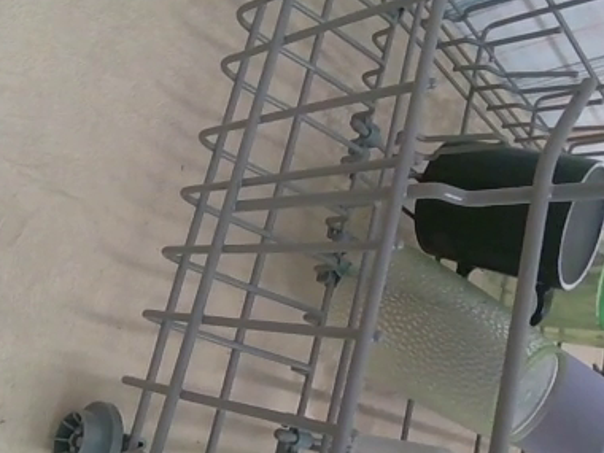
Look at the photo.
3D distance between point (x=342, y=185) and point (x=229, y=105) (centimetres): 13
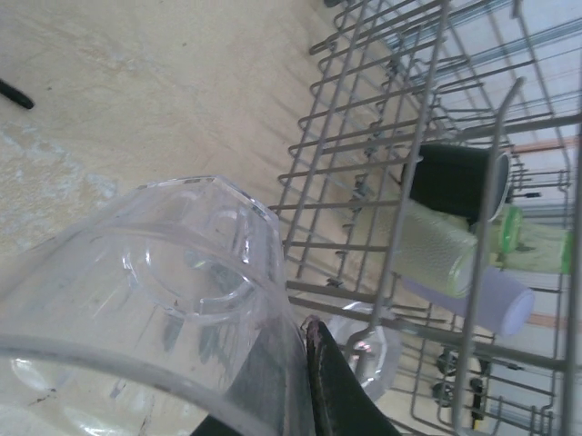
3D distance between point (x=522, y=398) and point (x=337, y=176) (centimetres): 76
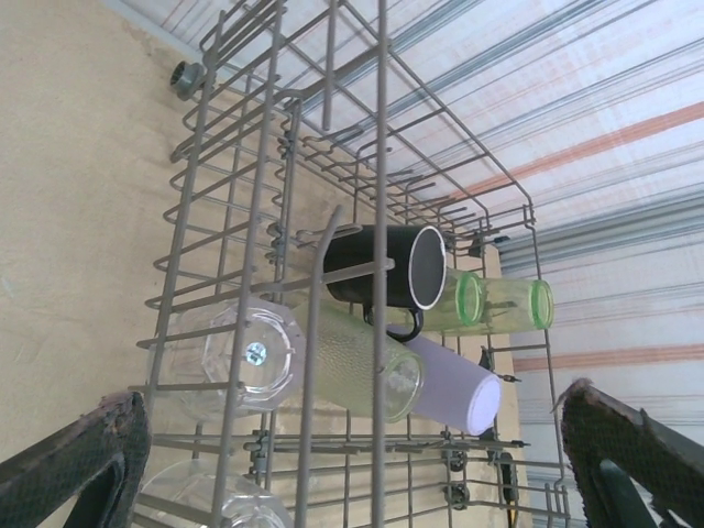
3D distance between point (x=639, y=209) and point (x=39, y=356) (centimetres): 95
